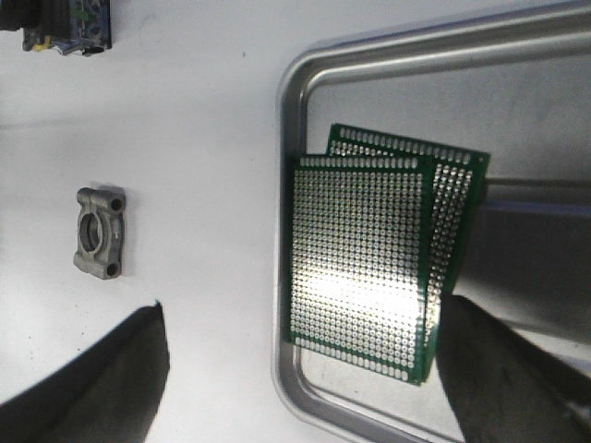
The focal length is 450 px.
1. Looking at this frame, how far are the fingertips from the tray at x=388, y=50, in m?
~0.102 m.
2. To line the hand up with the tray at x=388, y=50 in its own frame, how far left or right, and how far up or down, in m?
0.030 m right / 0.067 m up.
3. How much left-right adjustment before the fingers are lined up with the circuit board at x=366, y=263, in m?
0.024 m right.
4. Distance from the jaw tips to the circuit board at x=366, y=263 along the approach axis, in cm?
~5.6 cm.
